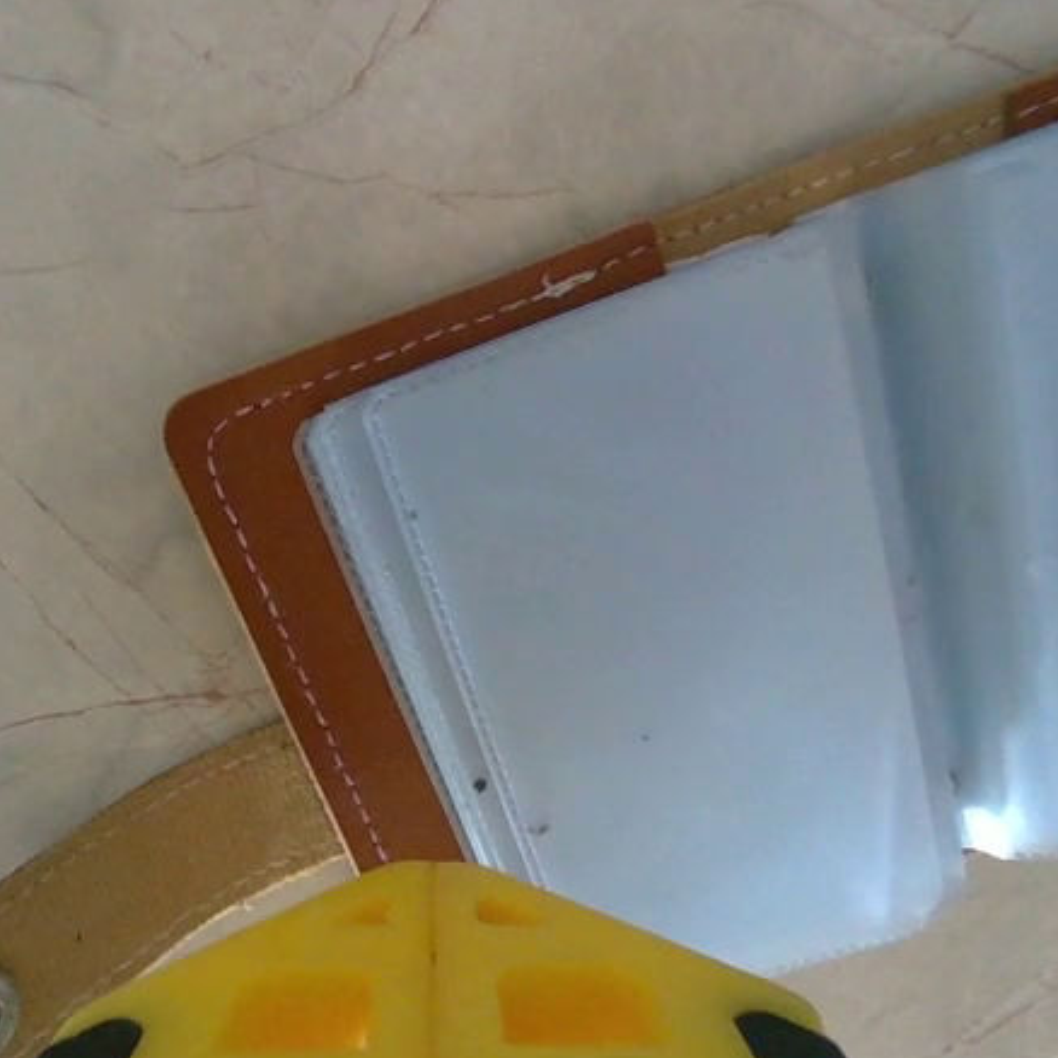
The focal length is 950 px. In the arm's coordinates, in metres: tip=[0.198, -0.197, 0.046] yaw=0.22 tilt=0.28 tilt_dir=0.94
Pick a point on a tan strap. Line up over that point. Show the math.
Tan strap: at (228, 824)
Where the gripper would land: (389, 791)
Error right in the picture ≈ -0.020 m
Error up in the picture ≈ -0.005 m
Picture right, in the arm's axes = (cos(yaw), sin(yaw)) = (cos(0.22), sin(0.22)) = (0.976, 0.218)
Picture up, in the arm's axes = (-sin(yaw), cos(yaw)) = (-0.218, 0.976)
Move = error right × picture right + error up × picture up = -0.020 × (0.976, 0.218) + (-0.005) × (-0.218, 0.976) = (-0.018, -0.009) m
Target = tip + move = (0.198, -0.197) + (-0.018, -0.009) = (0.180, -0.206) m
Distance to move = √((-0.018)² + (-0.009)²) = 0.02012 m
Lined up already (within 0.02 m)? 0.02012 ≥ 0.02, so no
